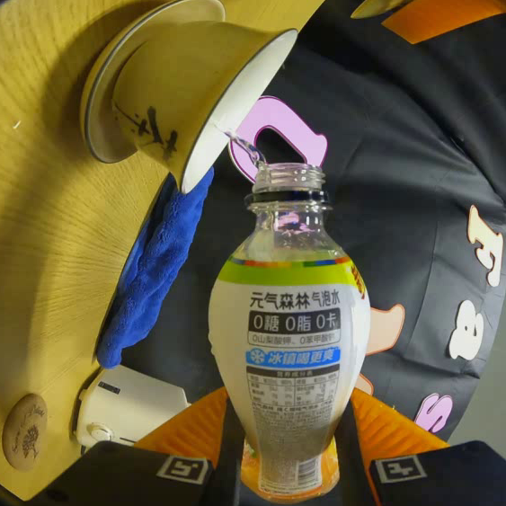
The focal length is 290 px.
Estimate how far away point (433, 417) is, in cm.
85.1
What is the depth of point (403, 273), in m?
0.798
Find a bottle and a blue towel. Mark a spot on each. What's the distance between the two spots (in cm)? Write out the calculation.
Bottle: pixel (289, 296), depth ≈ 8.0 cm
Blue towel: pixel (158, 255), depth ≈ 32.9 cm
Offset in the image plane ≈ 16.4 cm
Depth offset = 32.9 - 8.0 = 24.9 cm
Total distance = √(offset in the image plane² + depth offset²) = √(16.4² + 24.9²) = 29.8 cm
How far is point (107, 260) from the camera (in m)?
0.236
